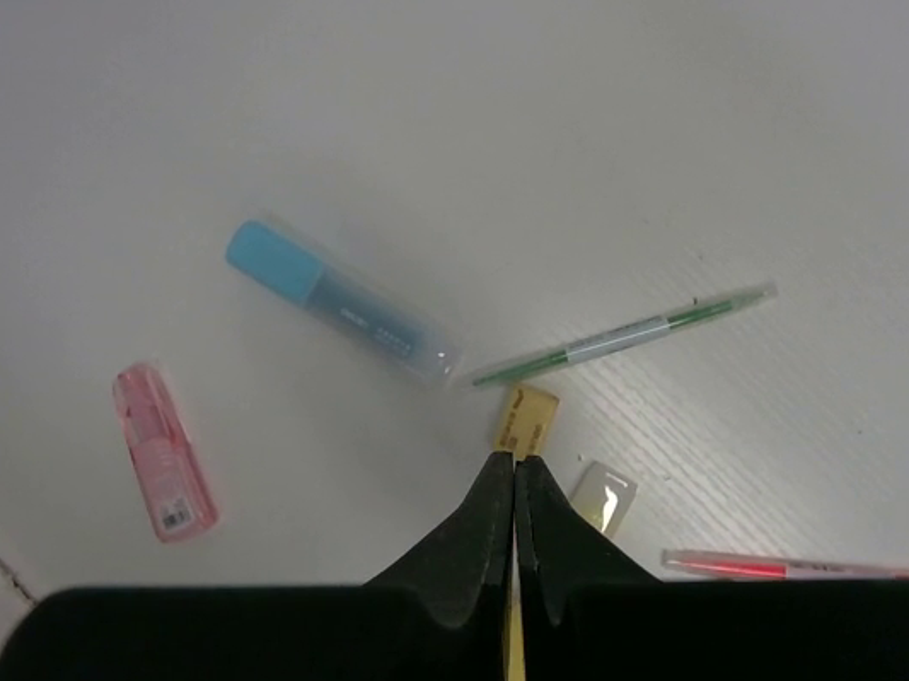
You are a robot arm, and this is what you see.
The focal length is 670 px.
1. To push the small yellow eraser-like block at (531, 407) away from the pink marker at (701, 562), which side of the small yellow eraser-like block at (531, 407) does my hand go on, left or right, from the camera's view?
Right.
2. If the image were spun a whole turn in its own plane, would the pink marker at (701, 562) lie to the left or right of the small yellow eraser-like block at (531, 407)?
Right.
